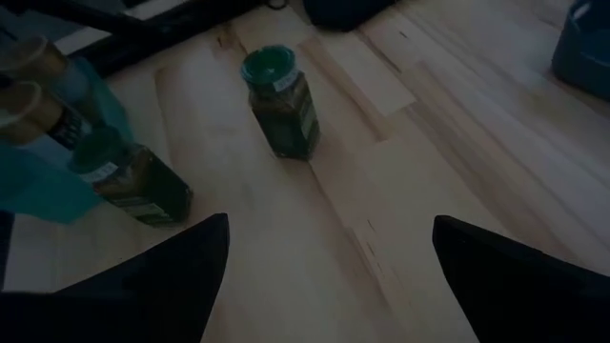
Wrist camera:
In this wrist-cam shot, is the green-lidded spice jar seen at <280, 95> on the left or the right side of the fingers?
left
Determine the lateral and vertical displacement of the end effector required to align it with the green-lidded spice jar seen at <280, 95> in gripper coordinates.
left 0.032 m, up 0.027 m
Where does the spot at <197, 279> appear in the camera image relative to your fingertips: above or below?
below
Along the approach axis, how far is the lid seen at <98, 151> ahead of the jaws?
0.124 m
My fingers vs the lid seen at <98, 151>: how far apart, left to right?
left 0.166 m
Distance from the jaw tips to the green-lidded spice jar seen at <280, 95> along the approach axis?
0.154 m
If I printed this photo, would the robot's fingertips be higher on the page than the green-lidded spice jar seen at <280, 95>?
no
